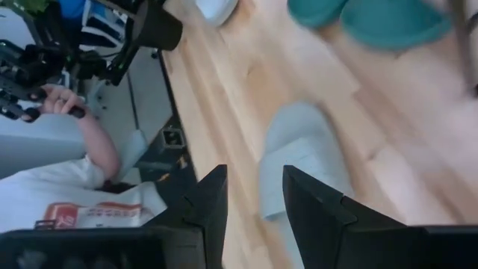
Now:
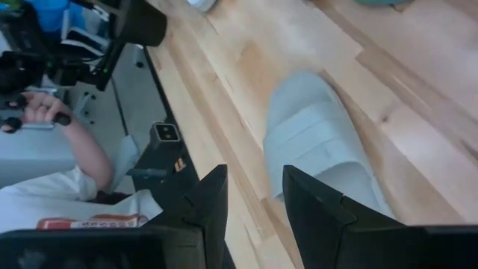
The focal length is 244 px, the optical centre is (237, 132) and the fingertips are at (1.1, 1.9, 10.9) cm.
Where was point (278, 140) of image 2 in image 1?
[273, 166]
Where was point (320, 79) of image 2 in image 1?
[316, 111]
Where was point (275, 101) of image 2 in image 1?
[275, 124]
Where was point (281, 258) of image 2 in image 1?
[267, 267]
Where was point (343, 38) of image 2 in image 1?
[343, 74]
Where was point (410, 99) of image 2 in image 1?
[396, 140]
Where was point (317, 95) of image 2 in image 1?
[312, 126]
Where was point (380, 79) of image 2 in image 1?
[372, 118]
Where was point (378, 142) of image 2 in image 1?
[363, 176]
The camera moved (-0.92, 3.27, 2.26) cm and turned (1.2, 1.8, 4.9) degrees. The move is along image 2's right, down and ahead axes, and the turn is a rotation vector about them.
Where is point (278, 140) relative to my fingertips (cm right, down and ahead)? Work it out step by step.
In image 1: (273, 166)
Lens distortion: small
Without the rotation = (273, 166) rotated by (-1.2, -1.8, -4.9) degrees = (268, 168)
Disparity in y = 168 − 140 = 28 px
Pixels from centre = 168 − 132 = 36 px
Depth = (focal length × move down − pixels from centre × move ahead) ÷ disparity = (244 × 3.27 − 36 × 2.26) ÷ 28 = (797.88 − 81.36) ÷ 28 = 716.52 ÷ 28 = 25.6 cm
Right of the camera = (x − centre x) × depth ÷ focal length = (278 − 237) × 25.6 ÷ 244 = 4.3 cm
Down from the camera = (y − centre y) × depth ÷ focal length = (140 − 132) × 25.6 ÷ 244 = 0.8 cm
From the fingertips = (right, down, depth) − fingertips = (4.3, 0.8, 25.6) − (1.1, 1.9, 10.9) = (3.2, -1.1, 14.7) cm
If I closed now, would that point be between the fingertips? no
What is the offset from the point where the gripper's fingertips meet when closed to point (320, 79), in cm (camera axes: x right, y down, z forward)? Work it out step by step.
In image 1: (316, 111)
Lens distortion: small
Without the rotation = (316, 111) rotated by (-1.2, -1.8, -4.9) degrees = (306, 110)
Disparity in y = 110 − 79 = 31 px
Pixels from centre = 110 − 132 = -22 px
Depth = (focal length × move down − pixels from centre × move ahead) ÷ disparity = (244 × 3.27 − (-22) × 2.26) ÷ 31 = (797.88 − (-49.72)) ÷ 31 = 847.6 ÷ 31 = 27.3 cm
Right of the camera = (x − centre x) × depth ÷ focal length = (320 − 237) × 27.3 ÷ 244 = 9.3 cm
Down from the camera = (y − centre y) × depth ÷ focal length = (79 − 132) × 27.3 ÷ 244 = -5.9 cm
From the fingertips = (right, down, depth) − fingertips = (9.3, -5.9, 27.3) − (1.1, 1.9, 10.9) = (8.2, -7.8, 16.4) cm
If I closed now, would that point be between the fingertips? no
